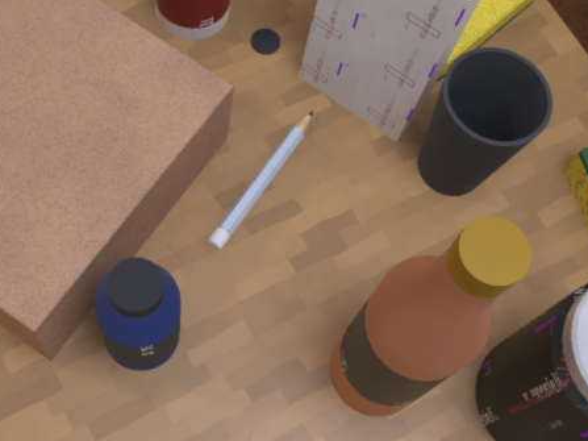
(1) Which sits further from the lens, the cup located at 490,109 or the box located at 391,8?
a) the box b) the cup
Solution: b
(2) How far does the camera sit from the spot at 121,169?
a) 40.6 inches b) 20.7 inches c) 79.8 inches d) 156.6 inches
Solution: b
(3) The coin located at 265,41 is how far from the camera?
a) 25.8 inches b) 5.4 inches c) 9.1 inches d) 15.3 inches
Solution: a
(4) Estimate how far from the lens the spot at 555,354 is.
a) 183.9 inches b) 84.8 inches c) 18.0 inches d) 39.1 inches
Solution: c
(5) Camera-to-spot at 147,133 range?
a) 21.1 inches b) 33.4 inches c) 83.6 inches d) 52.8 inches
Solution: a
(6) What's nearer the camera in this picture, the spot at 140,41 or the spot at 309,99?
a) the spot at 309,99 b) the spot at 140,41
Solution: b
